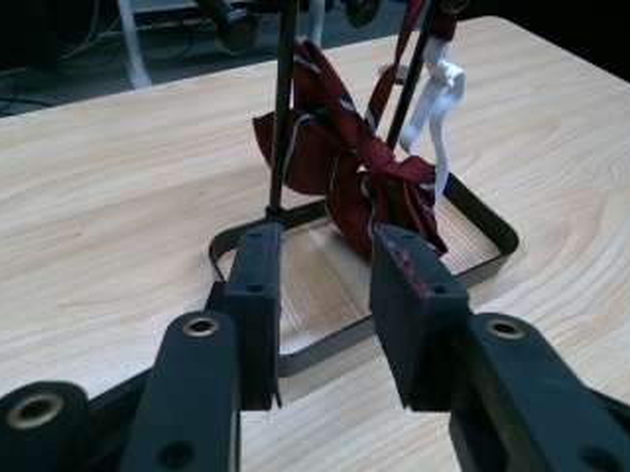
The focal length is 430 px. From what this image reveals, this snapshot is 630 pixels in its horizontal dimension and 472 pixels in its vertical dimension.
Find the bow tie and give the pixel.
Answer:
(351, 172)

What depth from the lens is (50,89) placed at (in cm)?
150.0

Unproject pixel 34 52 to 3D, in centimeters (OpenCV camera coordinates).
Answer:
(-92.7, -60.9, 134.1)

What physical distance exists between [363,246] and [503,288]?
0.373 ft

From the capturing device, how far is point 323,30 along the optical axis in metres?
2.011

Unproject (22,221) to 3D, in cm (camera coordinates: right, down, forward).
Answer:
(-21.8, -1.1, 30.3)

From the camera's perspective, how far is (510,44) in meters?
0.577

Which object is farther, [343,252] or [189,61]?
[189,61]

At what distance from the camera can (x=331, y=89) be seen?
0.691 ft

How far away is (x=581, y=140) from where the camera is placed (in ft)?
1.456

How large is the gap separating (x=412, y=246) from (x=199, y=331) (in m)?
0.049

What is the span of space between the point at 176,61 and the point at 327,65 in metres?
1.710

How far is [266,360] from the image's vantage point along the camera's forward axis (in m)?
0.077

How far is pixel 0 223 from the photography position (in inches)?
11.79

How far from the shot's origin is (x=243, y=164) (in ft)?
1.217

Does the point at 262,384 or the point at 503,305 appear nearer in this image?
the point at 262,384

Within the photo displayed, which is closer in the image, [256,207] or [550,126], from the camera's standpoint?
[256,207]

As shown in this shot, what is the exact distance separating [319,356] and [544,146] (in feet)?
1.070
